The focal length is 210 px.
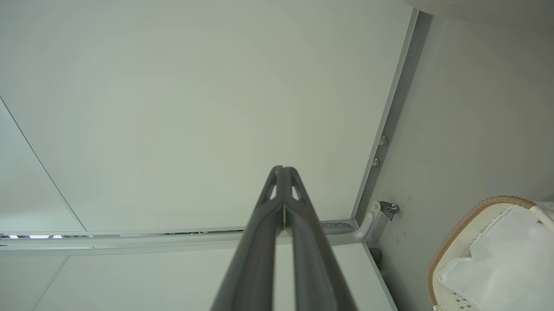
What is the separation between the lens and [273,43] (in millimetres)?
562

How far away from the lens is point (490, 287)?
0.367 meters

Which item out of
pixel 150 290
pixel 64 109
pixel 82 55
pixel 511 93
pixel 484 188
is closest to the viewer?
pixel 511 93

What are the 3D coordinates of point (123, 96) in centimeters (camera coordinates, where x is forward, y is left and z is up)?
(57.0, 42.0, 16.0)

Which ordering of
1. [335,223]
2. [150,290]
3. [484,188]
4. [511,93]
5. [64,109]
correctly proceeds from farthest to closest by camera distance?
[335,223], [150,290], [64,109], [484,188], [511,93]

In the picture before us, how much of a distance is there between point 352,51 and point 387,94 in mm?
185

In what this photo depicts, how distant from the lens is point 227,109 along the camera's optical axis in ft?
2.097

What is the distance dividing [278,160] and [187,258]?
1.574 ft

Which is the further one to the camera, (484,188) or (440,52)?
(440,52)

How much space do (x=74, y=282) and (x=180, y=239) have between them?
13.46 inches

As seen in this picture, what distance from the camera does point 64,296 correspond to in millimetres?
610

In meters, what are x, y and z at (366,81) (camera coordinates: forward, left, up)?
(0.634, -0.272, 0.221)

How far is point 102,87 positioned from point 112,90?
0.026m

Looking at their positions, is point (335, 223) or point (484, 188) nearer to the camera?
point (484, 188)

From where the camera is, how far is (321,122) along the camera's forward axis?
0.692 m

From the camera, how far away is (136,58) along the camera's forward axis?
529mm

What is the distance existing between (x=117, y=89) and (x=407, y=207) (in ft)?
3.095

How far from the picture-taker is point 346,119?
0.694 meters

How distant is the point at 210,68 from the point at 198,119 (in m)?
0.155

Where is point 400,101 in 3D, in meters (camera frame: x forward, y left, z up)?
(0.717, -0.422, 0.181)

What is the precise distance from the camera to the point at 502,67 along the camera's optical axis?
1.304 feet

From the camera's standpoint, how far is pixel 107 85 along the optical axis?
0.549m

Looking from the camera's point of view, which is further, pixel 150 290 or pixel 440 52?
pixel 150 290
